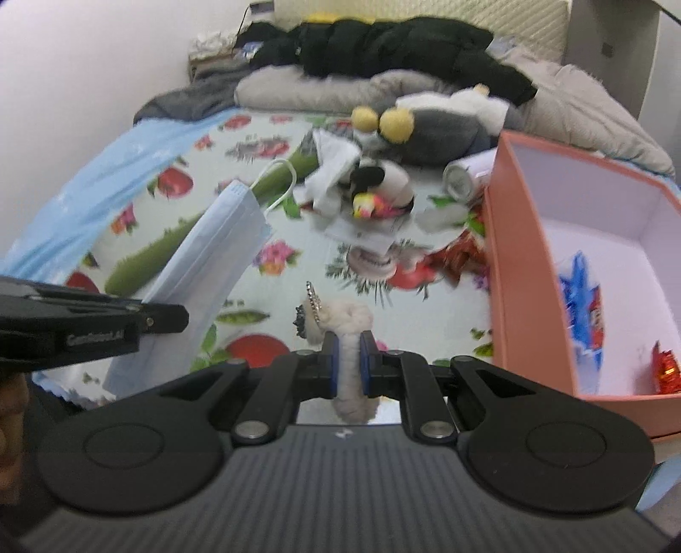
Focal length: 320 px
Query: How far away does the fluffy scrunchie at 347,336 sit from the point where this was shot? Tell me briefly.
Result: 13.5 cm.
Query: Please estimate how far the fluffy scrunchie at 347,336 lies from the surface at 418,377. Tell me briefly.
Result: approx 5.7 cm
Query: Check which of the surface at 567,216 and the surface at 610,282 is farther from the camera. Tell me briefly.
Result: My answer is the surface at 567,216.
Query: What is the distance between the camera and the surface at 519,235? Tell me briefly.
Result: Maybe 24.7 cm.
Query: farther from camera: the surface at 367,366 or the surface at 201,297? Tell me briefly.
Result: The surface at 201,297 is more distant.
